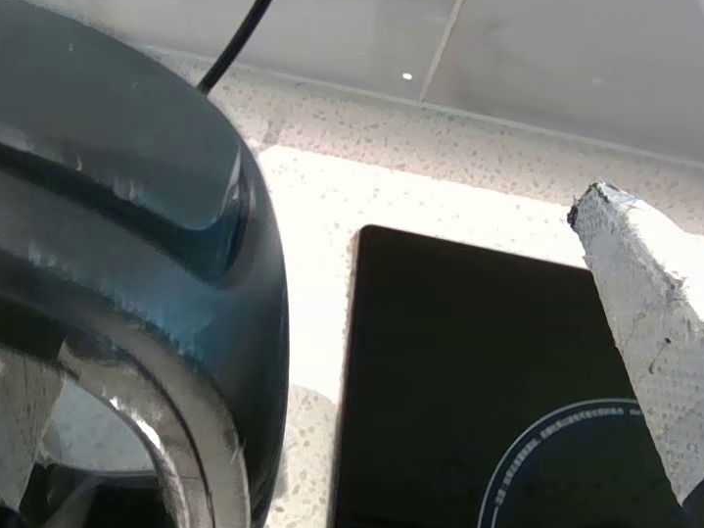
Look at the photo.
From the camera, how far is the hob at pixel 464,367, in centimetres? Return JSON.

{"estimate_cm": 36.6}

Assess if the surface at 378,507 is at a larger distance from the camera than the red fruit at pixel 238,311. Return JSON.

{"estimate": null}

